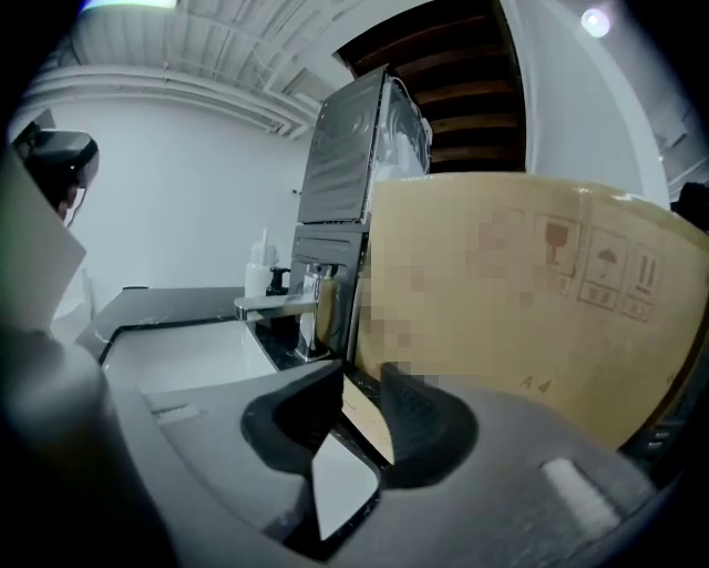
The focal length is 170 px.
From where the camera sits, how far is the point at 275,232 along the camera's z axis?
227.0 centimetres

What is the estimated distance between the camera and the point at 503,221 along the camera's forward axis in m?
0.127

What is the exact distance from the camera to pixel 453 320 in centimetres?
17.6

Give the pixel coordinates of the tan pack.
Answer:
[365,419]

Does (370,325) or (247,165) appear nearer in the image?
(370,325)

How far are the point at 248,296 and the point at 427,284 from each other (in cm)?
43.4

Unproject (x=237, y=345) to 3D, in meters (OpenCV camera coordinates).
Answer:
(-0.305, 0.173, 0.350)

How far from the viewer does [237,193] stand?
69.50 inches

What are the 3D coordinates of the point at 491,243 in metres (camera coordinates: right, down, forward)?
(0.133, -0.034, 0.139)

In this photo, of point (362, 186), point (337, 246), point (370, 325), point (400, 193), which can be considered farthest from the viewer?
point (337, 246)

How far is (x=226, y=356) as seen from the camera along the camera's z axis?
1.051 ft

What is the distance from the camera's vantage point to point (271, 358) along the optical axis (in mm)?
262

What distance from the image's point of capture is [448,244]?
170 mm

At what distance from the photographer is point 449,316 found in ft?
0.588

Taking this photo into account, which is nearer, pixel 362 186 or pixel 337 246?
pixel 362 186

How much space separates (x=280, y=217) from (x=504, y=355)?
8.782 feet

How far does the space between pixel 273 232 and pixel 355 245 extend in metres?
2.102

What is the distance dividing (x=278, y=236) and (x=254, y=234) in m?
0.362
